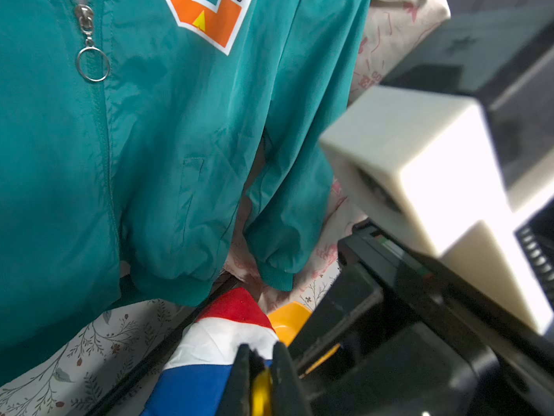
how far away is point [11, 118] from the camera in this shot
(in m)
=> Around 0.158 m.
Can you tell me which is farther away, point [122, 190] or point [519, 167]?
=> Point [122, 190].
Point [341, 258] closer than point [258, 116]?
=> Yes.
